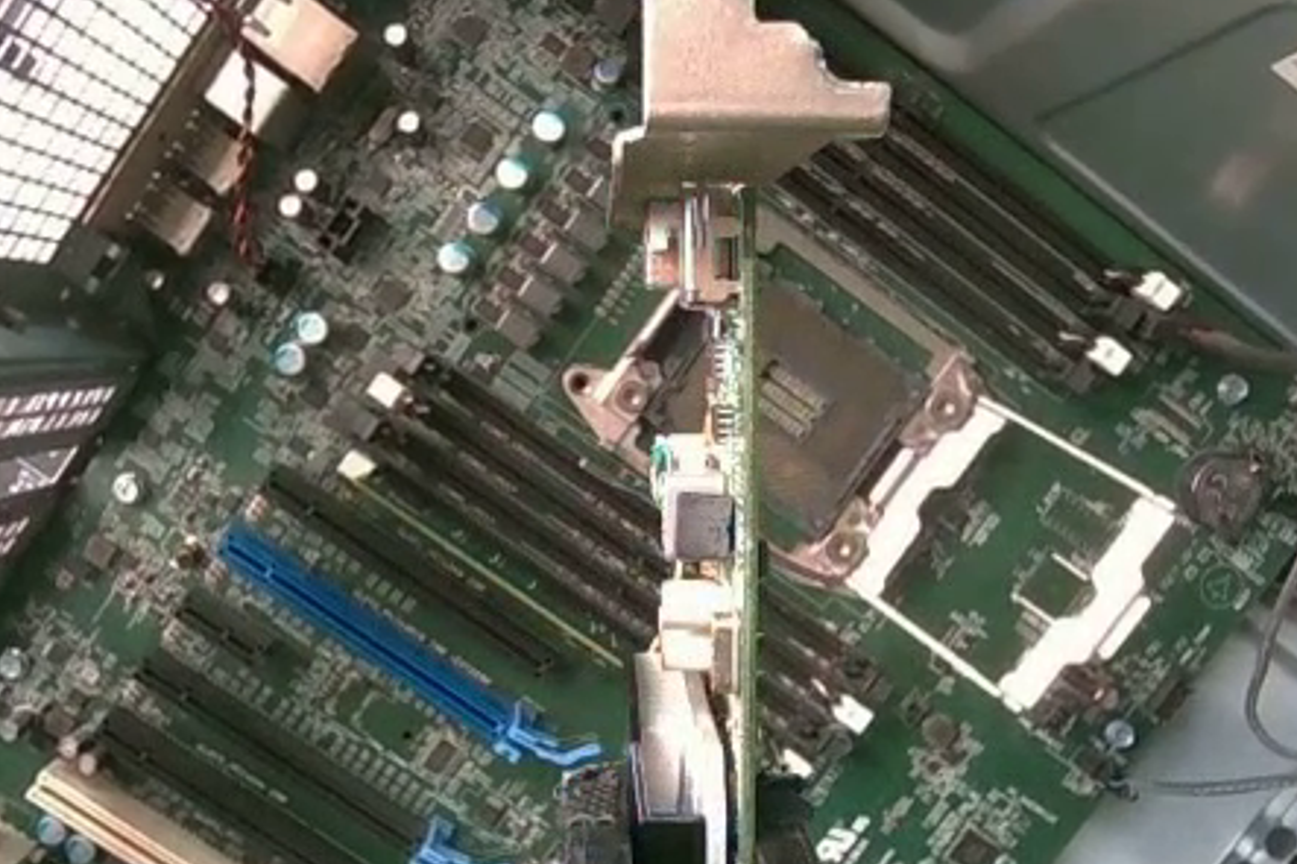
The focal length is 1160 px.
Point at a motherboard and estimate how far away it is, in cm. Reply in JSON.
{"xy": [323, 628], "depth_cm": 31.2}
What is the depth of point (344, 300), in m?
0.302
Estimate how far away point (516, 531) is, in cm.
30.8
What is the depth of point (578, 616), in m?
0.312
